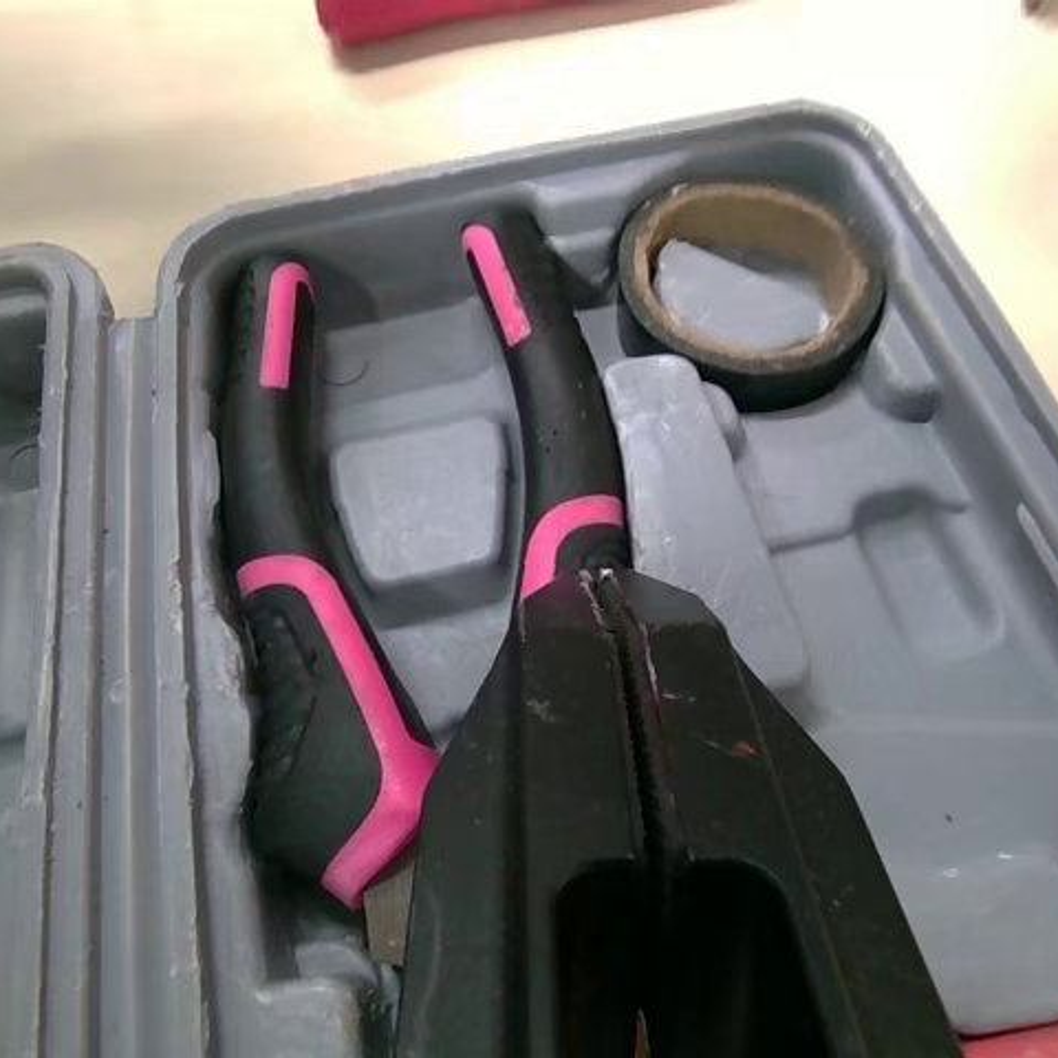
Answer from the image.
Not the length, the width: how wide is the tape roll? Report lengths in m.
0.043 metres
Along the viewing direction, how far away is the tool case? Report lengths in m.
0.109 metres
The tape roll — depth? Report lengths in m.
0.141 metres
